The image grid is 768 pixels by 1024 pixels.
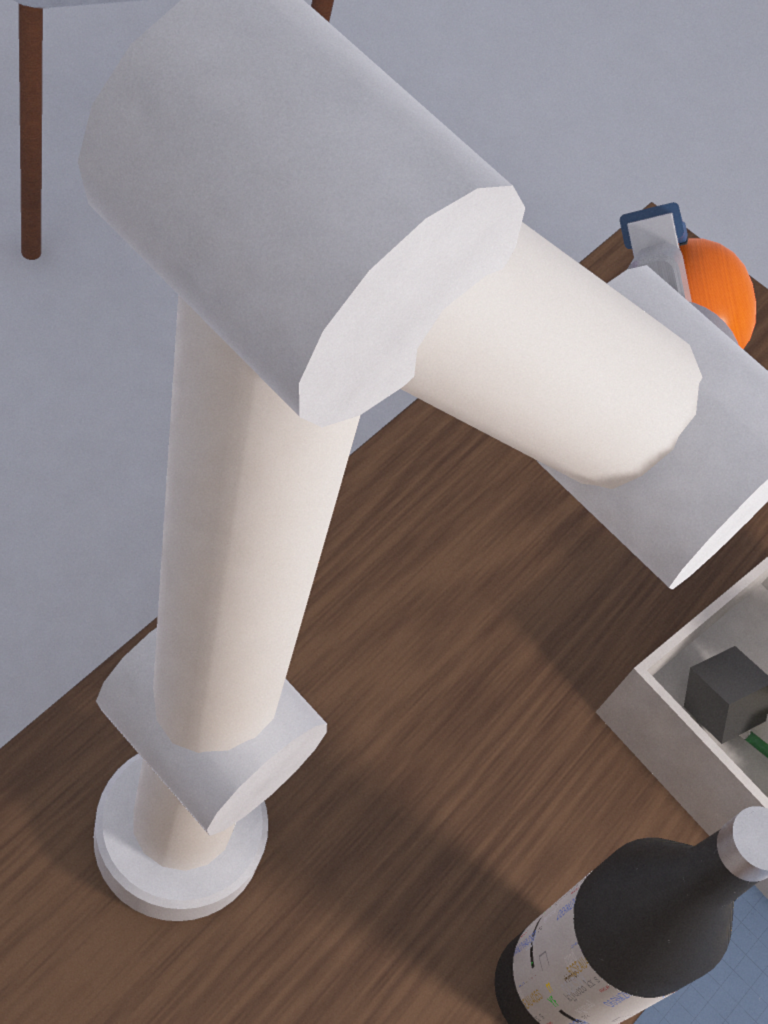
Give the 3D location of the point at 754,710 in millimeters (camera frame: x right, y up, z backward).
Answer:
(265, -142, -950)

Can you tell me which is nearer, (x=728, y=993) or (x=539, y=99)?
(x=728, y=993)

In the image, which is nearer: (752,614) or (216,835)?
(216,835)

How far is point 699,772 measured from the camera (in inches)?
35.66

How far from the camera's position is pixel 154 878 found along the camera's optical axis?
0.800 m

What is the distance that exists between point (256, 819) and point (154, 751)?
19.1cm

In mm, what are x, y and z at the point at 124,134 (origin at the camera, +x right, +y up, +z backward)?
(-65, 95, -333)

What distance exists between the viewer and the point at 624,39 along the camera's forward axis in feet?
8.149

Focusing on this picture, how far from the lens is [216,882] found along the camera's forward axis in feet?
2.647

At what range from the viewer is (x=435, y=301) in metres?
0.354

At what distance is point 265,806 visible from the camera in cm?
84.2

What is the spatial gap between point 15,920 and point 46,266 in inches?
50.26

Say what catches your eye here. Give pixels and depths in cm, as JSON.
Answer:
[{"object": "bottle", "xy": [633, 928], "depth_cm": 67.2}]

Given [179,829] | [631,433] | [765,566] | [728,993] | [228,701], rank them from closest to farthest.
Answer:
[631,433] → [228,701] → [179,829] → [728,993] → [765,566]

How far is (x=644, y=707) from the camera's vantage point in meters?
0.917

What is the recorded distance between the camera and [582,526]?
105.3cm

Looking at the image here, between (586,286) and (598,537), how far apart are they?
0.658 meters

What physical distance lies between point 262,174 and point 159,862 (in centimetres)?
57.6
